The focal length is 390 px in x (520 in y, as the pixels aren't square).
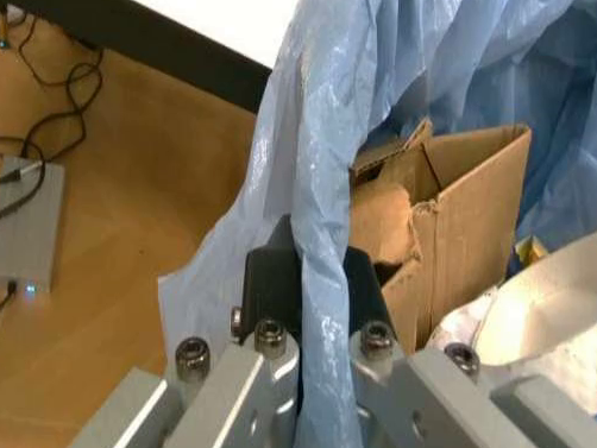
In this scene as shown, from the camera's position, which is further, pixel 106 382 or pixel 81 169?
pixel 81 169

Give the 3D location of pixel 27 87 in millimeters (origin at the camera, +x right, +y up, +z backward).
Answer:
(-775, 295, -1042)

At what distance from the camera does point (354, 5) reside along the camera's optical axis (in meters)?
0.103

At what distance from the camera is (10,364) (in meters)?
0.746

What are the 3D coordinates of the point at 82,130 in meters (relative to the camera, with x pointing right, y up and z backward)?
(-0.629, 0.205, -1.072)

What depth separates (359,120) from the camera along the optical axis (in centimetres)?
10.2

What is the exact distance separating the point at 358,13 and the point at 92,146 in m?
1.147

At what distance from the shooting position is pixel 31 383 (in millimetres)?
753

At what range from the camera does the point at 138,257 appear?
99.3cm

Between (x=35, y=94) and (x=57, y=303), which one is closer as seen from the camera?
(x=57, y=303)

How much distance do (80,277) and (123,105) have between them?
481 millimetres

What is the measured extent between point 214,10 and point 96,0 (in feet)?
0.256

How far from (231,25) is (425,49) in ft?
0.527

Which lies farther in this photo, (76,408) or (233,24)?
(76,408)

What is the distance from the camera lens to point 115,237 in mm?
984

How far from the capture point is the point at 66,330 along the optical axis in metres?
0.828

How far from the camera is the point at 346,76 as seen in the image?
99 millimetres

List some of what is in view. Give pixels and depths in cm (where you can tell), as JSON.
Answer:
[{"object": "crinkled light-blue bag", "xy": [368, 82], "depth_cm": 10.6}, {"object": "brown cardboard box", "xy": [463, 206]}]
